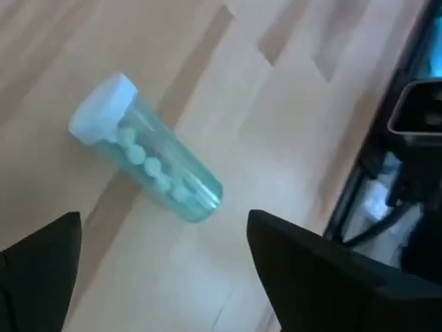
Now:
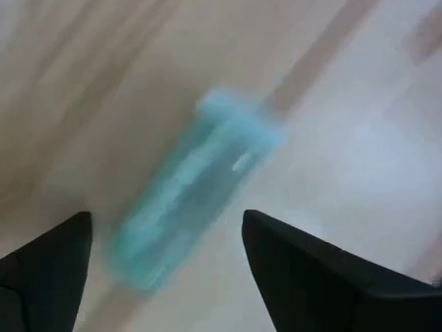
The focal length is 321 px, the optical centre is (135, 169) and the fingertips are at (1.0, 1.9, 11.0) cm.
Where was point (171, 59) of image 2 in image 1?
[85, 58]
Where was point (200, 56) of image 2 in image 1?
[109, 56]
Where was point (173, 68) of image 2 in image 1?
[87, 65]
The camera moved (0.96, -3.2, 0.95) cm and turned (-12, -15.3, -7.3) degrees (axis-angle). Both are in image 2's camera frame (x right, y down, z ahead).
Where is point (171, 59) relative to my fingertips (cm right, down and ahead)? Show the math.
Same point in image 1: (85, 58)
Lens distortion: small
With the camera's turn undone = (85, 58) rotated by (12, 15.3, 7.3) degrees = (191, -25)
Parallax in y = -25 - 59 = -84 px
Pixels from centre = -25 - 169 = -194 px
Depth = (focal length × move down - pixels from centre × move ahead) / parallax = (321 × (-3.2) - (-194) × 0.95) / (-84) = (-1027.2 - (-184.3)) / (-84) = -842.9 / (-84) = 10.0 cm
Right of the camera = (x - centre x) × depth / focal length = (171 - 135) × 10.0 / 321 = 1.1 cm
Down from the camera = (y - centre y) × depth / focal length = (59 - 169) × 10.0 / 321 = -3.4 cm
From the fingertips = (right, down, depth) - fingertips = (1.1, -3.4, 10.0) - (1.0, 1.9, 11.0) = (0.1, -5.3, -1.0) cm
Is that point where the fingertips would close? no
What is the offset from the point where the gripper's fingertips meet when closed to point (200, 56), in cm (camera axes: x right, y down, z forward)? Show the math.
Same point in image 1: (109, 56)
Lens distortion: small
With the camera's turn undone = (109, 56) rotated by (12, 15.3, 7.3) degrees = (219, -28)
Parallax in y = -28 - 56 = -84 px
Pixels from centre = -28 - 169 = -197 px
Depth = (focal length × move down - pixels from centre × move ahead) / parallax = (321 × (-3.2) - (-197) × 0.95) / (-84) = (-1027.2 - (-187.15)) / (-84) = -840.05 / (-84) = 10.0 cm
Right of the camera = (x - centre x) × depth / focal length = (200 - 135) × 10.0 / 321 = 2.0 cm
Down from the camera = (y - centre y) × depth / focal length = (56 - 169) × 10.0 / 321 = -3.5 cm
From the fingertips = (right, down, depth) - fingertips = (2.0, -3.5, 10.0) - (1.0, 1.9, 11.0) = (1.0, -5.4, -1.0) cm
Is that point where the fingertips would close? no
